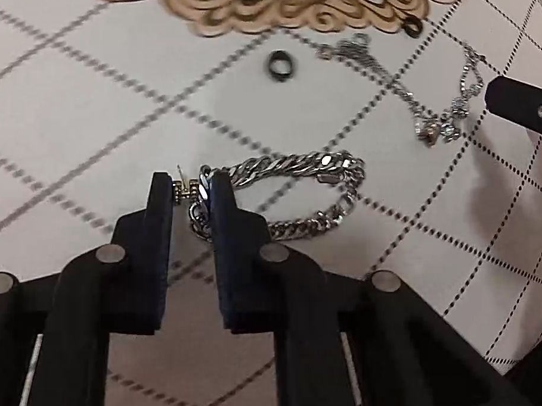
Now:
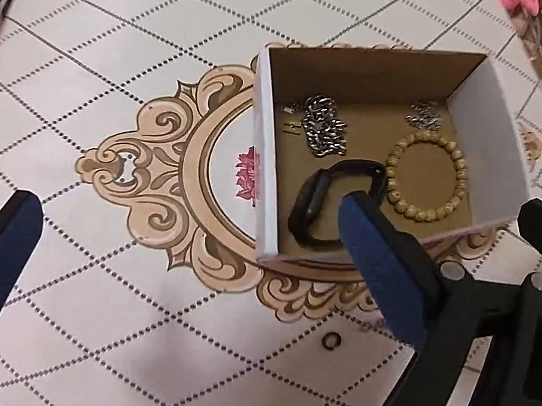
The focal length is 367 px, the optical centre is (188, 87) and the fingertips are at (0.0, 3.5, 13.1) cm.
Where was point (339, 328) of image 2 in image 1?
[287, 47]
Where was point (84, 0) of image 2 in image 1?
out of view
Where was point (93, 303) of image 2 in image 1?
out of view
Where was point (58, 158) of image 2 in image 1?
out of view
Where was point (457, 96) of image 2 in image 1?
out of view
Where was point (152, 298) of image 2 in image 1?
[23, 21]
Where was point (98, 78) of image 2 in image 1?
out of view
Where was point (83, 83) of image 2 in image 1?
out of view
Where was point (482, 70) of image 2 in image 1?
out of view
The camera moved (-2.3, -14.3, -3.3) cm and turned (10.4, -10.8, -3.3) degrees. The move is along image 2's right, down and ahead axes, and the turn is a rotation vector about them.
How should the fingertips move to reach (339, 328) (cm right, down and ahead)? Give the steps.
Match in image 1: (287, 47)
Lens distortion: too large to triangulate
Estimated depth ≈ 18.7 cm
Right of the camera ≈ 9.9 cm
Down from the camera ≈ 15.8 cm
Offset = (right, down, depth) - fingertips = (9.9, 15.8, 18.7) - (0.0, 3.5, 13.1) = (9.9, 12.3, 5.6) cm
Between the fingers? no
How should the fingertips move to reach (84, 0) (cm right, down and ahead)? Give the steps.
Match in image 1: out of view, so can't triangulate
Estimated depth ≈ 34.6 cm
Right of the camera ≈ -10.2 cm
Down from the camera ≈ -8.6 cm
Offset = (right, down, depth) - fingertips = (-10.2, -8.6, 34.6) - (0.0, 3.5, 13.1) = (-10.2, -12.1, 21.5) cm
Between the fingers? no
